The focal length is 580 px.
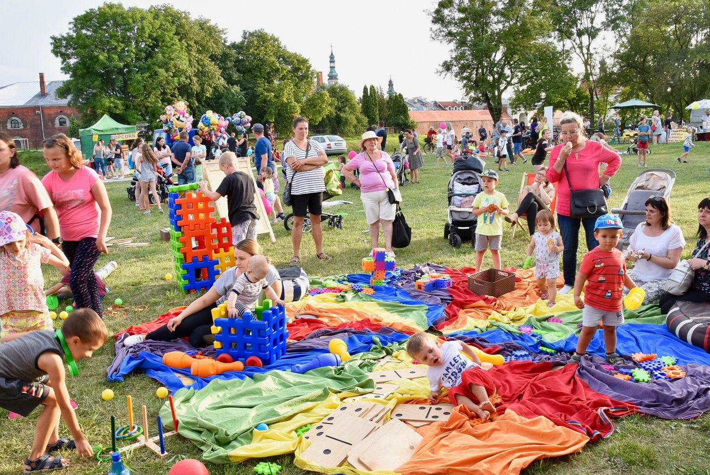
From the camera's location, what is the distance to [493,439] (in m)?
3.75

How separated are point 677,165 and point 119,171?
26901 mm

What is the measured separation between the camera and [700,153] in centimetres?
2367

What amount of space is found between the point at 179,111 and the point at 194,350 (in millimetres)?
11044

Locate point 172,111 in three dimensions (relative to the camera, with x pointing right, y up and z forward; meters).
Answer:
(-4.66, 3.23, 15.20)

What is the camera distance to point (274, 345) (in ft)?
18.0

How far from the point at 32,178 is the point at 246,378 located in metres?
2.55

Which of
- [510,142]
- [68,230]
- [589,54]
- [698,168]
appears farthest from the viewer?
[589,54]

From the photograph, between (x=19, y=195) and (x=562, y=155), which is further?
(x=562, y=155)

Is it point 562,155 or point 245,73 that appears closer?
point 562,155

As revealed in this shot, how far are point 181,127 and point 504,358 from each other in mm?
12506

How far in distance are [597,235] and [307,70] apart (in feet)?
202

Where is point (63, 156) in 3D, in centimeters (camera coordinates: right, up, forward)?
(-274, 76, 565)

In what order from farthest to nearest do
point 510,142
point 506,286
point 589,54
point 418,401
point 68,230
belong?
point 589,54
point 510,142
point 506,286
point 68,230
point 418,401

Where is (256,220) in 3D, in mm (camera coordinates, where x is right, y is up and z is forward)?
(-1297, 222, 7771)

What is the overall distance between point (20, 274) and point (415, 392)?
10.4 feet

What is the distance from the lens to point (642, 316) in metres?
5.95

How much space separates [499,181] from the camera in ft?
60.2

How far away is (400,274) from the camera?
8104 millimetres

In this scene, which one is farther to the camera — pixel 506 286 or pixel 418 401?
pixel 506 286

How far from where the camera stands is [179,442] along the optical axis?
13.6ft

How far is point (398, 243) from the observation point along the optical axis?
364 inches

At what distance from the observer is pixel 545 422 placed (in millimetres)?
3851
